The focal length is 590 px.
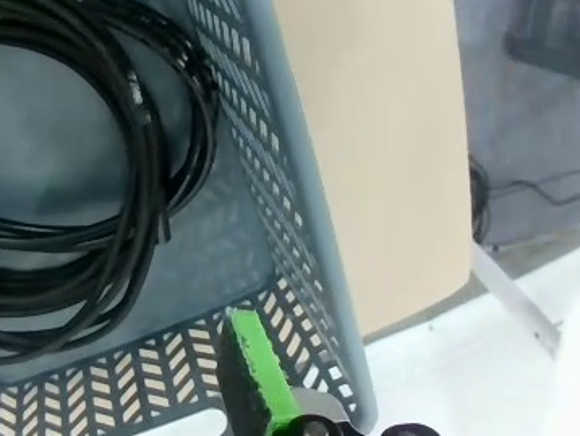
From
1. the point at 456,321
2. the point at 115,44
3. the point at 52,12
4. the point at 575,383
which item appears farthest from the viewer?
the point at 456,321

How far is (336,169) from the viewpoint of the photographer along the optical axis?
348mm

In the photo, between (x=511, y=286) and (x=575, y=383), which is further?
(x=511, y=286)

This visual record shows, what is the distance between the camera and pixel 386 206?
0.374 meters

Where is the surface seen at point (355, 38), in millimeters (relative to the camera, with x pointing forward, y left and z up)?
(309, -37, 97)

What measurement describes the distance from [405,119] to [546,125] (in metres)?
1.357

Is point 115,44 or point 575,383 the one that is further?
point 575,383

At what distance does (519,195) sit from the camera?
162.8cm

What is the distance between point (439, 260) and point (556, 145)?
1.355 metres

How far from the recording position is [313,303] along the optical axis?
27.7cm

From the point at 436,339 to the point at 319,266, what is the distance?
59.99 inches

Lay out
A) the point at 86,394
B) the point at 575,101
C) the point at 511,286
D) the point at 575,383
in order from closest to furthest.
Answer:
the point at 86,394
the point at 575,383
the point at 511,286
the point at 575,101

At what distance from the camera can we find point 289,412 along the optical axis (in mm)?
102

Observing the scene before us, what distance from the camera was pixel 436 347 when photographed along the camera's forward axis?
1.637 metres

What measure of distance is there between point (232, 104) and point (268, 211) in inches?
2.38

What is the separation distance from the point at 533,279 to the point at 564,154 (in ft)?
1.347

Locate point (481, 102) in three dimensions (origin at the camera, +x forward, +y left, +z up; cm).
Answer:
(142.3, -49.2, 28.4)

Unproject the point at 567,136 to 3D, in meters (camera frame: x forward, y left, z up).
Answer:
(1.570, -0.812, 0.219)

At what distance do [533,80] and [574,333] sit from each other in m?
1.072

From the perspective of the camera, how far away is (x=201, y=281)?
35.6cm

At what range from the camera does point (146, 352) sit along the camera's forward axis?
353 millimetres

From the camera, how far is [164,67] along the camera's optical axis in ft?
0.922
